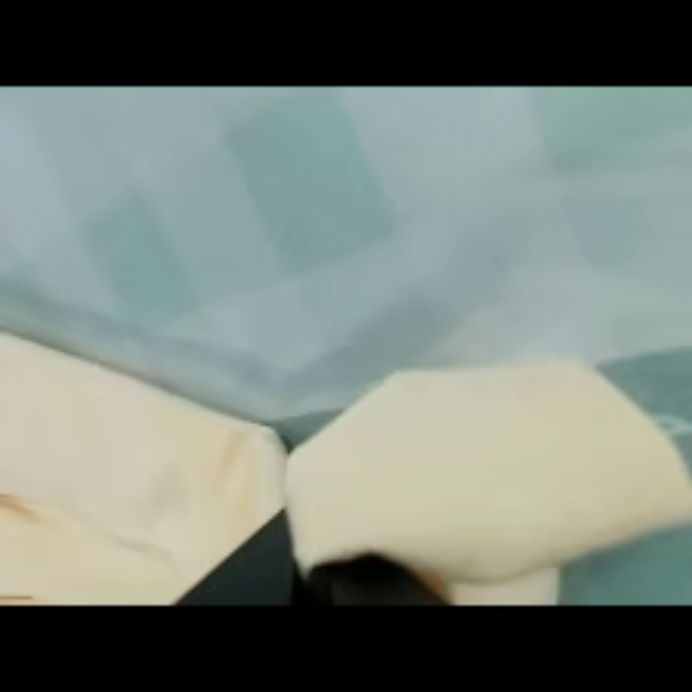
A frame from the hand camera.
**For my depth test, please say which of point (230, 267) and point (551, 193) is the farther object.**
point (230, 267)

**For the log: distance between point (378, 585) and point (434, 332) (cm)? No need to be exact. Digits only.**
8

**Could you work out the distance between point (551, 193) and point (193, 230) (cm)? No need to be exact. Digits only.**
11

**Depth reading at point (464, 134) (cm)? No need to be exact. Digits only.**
17

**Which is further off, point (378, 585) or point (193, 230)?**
point (193, 230)

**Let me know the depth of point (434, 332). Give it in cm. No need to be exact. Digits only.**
20

